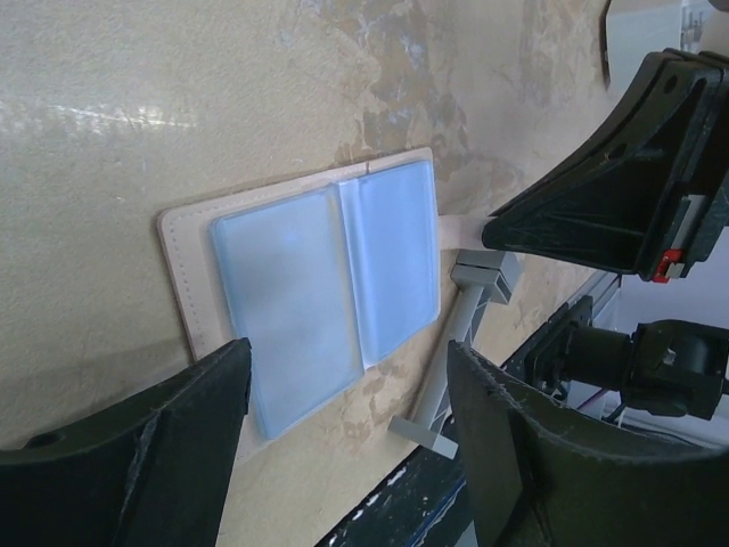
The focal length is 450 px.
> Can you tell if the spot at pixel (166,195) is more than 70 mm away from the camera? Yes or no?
yes
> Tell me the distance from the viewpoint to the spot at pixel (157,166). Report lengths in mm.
139 mm or so.
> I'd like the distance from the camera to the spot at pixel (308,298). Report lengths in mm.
The spot at pixel (308,298) sits about 189 mm away.
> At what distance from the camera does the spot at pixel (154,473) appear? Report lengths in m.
Maybe 0.080 m.
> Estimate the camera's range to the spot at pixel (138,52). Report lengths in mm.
It's about 129 mm away.
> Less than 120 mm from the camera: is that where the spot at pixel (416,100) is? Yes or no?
no
